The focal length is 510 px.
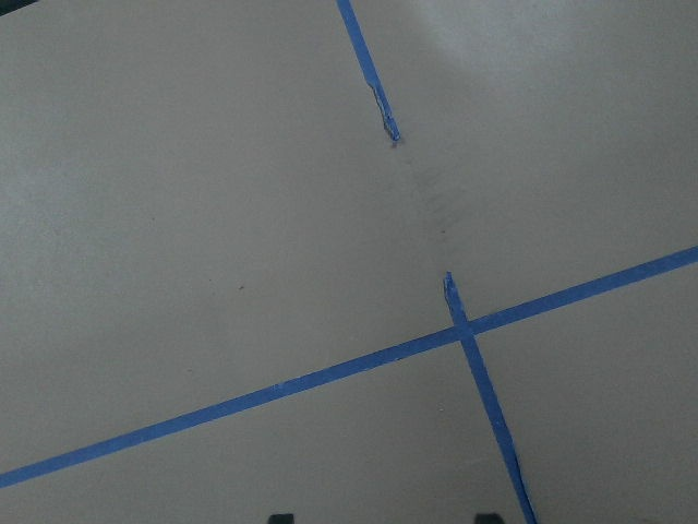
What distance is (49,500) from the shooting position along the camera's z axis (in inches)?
14.62

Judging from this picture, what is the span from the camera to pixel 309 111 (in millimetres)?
400

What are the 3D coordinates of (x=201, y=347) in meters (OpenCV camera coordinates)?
(-0.110, 0.061, 0.376)

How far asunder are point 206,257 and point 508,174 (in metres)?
0.234

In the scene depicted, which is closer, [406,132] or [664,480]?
[664,480]

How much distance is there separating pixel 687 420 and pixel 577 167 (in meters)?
0.180

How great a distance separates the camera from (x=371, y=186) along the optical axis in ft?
1.249

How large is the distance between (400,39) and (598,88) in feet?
0.500

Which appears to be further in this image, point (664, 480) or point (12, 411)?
point (12, 411)

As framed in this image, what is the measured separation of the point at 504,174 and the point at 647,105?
112mm

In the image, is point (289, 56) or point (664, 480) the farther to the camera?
point (289, 56)

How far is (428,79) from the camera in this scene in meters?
0.391

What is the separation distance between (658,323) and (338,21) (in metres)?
0.327

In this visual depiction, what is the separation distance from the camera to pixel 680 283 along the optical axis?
13.20 inches

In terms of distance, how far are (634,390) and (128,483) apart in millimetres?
354

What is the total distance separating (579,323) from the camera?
0.340 metres

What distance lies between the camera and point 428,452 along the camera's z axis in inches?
13.35

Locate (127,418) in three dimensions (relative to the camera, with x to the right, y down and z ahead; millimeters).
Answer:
(-164, 113, 374)

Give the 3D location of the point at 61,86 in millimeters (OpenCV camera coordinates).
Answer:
(-251, -155, 441)

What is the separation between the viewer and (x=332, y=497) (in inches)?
13.50

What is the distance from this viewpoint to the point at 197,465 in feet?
1.182
